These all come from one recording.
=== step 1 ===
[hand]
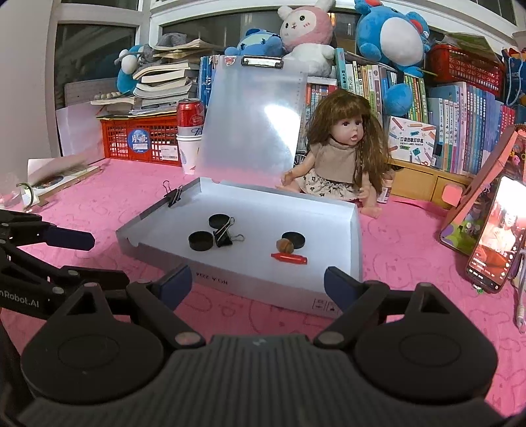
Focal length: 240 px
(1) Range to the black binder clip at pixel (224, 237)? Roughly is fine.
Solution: 32 cm
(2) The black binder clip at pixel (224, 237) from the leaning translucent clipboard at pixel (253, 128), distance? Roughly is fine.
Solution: 30 cm
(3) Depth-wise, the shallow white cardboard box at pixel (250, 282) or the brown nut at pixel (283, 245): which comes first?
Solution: the shallow white cardboard box
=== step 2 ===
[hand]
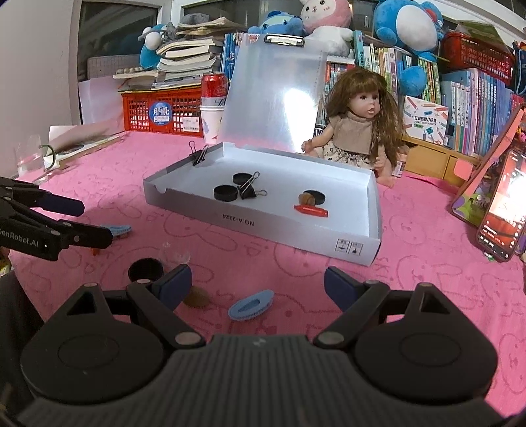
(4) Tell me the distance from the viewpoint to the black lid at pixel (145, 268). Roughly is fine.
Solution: 20 cm
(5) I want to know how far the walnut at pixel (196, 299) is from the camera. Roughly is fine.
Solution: 18 cm
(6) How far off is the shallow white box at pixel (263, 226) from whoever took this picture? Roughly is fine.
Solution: 26 cm
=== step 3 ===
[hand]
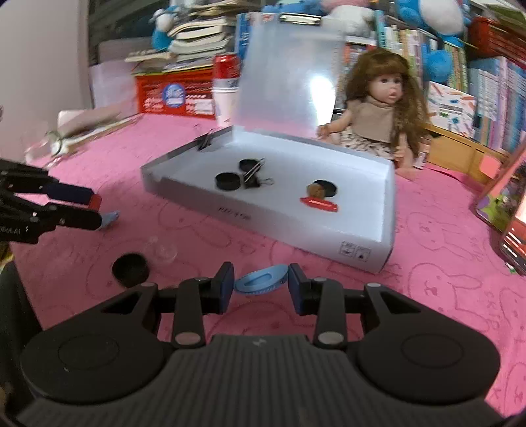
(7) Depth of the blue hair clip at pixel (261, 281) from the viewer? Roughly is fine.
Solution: 15 cm
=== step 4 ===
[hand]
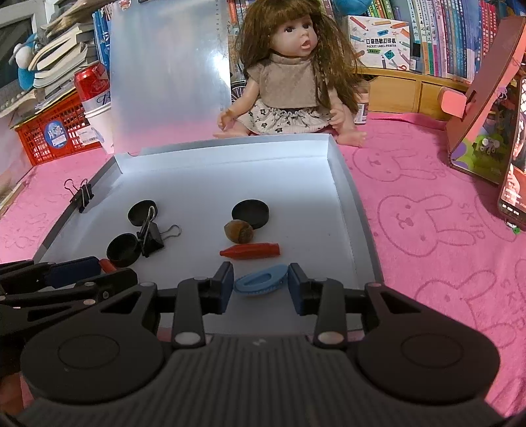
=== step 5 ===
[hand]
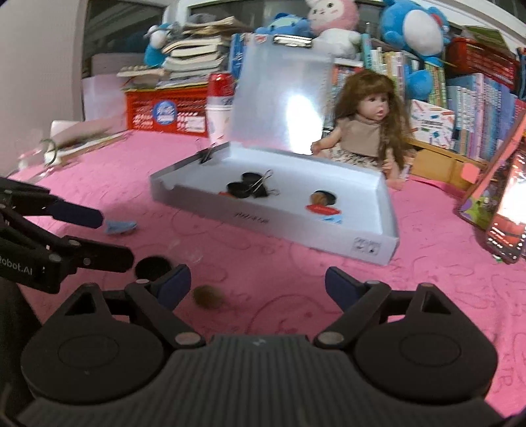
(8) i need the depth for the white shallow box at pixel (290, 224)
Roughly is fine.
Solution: 24 cm
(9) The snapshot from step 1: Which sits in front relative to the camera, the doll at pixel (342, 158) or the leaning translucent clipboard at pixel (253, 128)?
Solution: the doll
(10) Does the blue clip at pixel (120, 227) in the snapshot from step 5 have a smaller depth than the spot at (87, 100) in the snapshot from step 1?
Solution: yes
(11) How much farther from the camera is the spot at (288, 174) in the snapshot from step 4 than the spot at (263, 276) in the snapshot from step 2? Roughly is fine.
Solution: 4 cm
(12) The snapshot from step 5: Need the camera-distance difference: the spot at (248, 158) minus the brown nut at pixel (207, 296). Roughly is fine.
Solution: 30 cm
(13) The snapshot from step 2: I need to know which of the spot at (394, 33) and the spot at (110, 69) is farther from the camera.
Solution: the spot at (110, 69)
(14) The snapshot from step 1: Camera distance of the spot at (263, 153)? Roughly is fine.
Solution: 52 cm
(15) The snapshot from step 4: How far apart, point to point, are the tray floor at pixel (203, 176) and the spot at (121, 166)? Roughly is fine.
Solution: 14 cm
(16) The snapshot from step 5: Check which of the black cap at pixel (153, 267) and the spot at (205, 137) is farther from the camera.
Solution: the spot at (205, 137)
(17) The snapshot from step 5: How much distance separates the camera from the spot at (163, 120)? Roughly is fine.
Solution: 69 cm
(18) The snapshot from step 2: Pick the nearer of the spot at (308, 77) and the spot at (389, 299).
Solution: the spot at (389, 299)
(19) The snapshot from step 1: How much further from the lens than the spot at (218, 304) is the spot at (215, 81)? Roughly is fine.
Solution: 30 cm
